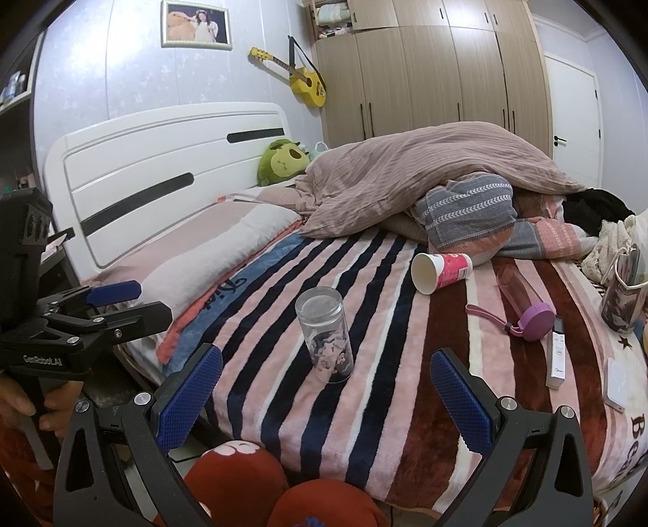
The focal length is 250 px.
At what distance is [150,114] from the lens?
0.635m

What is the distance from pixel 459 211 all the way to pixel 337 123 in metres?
1.930

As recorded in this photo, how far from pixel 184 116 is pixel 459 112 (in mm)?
1953

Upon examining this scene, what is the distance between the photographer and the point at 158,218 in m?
0.768

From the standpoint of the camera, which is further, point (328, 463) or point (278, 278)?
point (278, 278)

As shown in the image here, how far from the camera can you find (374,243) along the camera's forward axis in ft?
2.369

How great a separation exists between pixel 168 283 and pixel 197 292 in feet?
0.231

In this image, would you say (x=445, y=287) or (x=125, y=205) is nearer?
(x=445, y=287)

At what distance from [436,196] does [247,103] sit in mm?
1170

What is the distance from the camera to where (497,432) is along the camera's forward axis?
54mm

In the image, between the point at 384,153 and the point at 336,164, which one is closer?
the point at 384,153

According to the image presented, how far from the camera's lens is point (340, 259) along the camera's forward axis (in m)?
0.646

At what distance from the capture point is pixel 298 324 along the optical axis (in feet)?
1.467

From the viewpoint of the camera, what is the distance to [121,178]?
23.60 inches

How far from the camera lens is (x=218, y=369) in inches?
4.11

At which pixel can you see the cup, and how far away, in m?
(324, 335), 0.291 m

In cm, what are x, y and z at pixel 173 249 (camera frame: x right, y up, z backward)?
(-41.4, 7.5, -60.2)

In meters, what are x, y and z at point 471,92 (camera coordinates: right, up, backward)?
(1.195, 1.487, -1.317)
